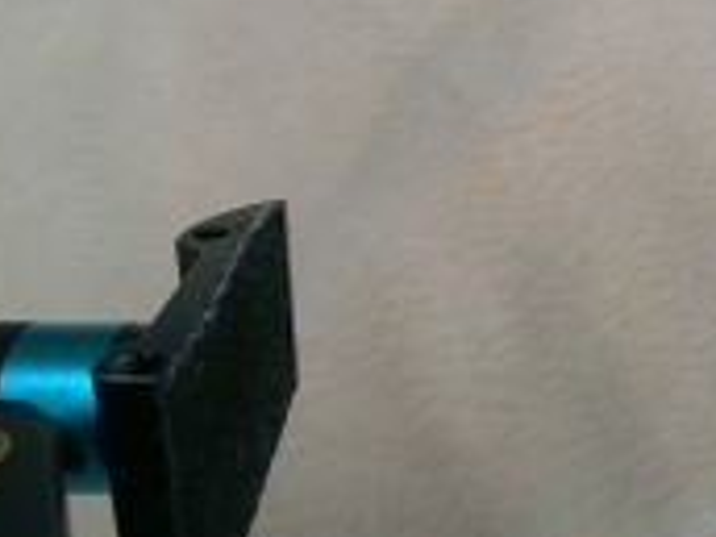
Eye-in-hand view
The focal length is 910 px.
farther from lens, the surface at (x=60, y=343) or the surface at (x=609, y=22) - the surface at (x=609, y=22)
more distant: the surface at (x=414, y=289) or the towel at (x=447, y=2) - the towel at (x=447, y=2)
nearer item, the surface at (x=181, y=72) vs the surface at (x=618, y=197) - the surface at (x=618, y=197)
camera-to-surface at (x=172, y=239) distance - 17 cm
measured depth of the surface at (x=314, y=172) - 18 cm
